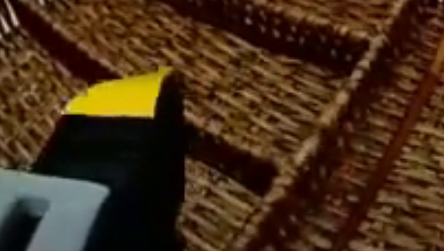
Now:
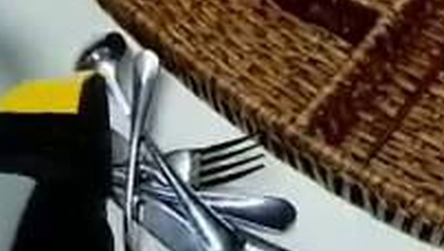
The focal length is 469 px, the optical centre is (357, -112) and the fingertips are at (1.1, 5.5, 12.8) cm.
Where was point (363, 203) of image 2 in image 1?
out of view
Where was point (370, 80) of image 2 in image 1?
[272, 240]
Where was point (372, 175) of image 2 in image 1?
out of view
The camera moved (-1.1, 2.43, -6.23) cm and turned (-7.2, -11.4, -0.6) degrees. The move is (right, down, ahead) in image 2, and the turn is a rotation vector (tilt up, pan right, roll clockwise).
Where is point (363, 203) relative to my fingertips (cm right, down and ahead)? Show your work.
Match in image 1: out of view, so can't triangulate
Depth ≈ 18.2 cm
Right of the camera ≈ 0.3 cm
Down from the camera ≈ 14.7 cm
Offset = (right, down, depth) − fingertips = (0.3, 14.7, 18.2) − (1.1, 5.5, 12.8) = (-0.8, 9.2, 5.4) cm
Between the fingers? no
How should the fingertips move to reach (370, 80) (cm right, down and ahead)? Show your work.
Match in image 1: (272, 240)
Lens distortion: too large to triangulate
Depth ≈ 23.0 cm
Right of the camera ≈ 0.7 cm
Down from the camera ≈ 10.0 cm
Offset = (right, down, depth) − fingertips = (0.7, 10.0, 23.0) − (1.1, 5.5, 12.8) = (-0.4, 4.5, 10.2) cm
Between the fingers? no
